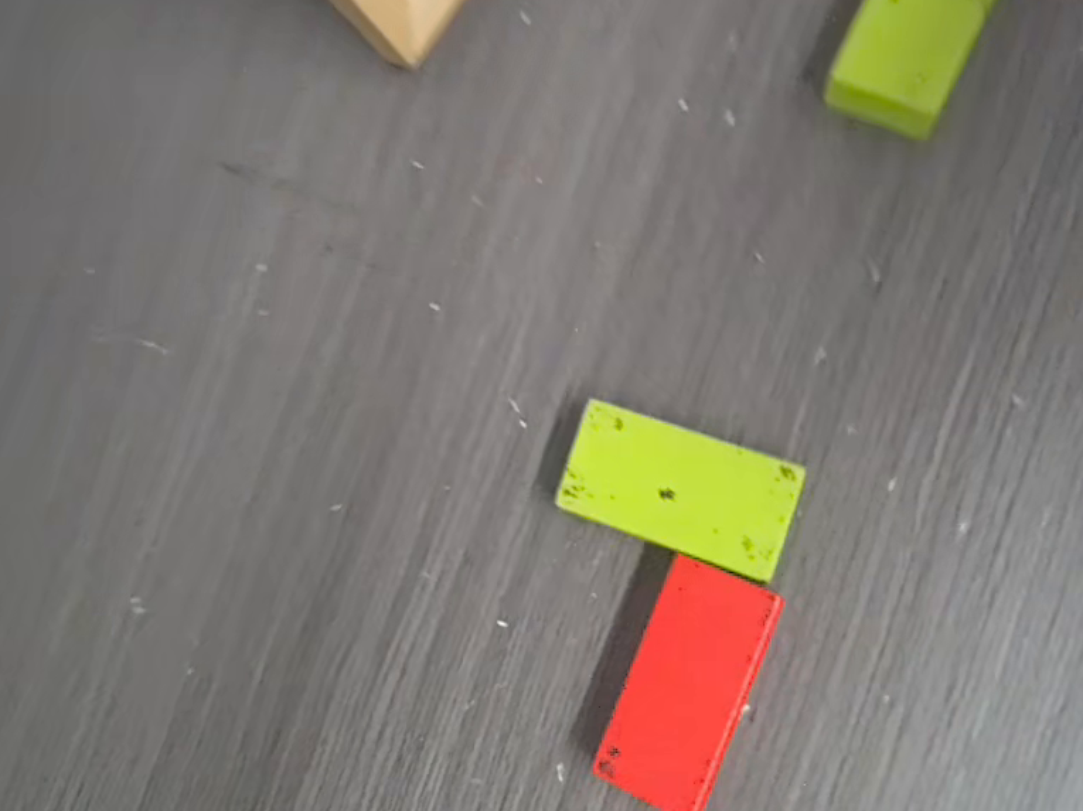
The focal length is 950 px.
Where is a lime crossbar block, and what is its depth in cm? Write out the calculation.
Pixel: (675, 486)
Edges: (571, 454), (789, 527)
Size in pixels = √((789 - 571)² + (527 - 454)²) = 230 px
Actual size ≈ 5.9 cm
Depth = focal length × actual size / size in pixels = 950 × 5.9 / 230 = 24.4 cm
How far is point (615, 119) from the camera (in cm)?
28.3
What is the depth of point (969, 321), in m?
0.249
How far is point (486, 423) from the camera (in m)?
0.285
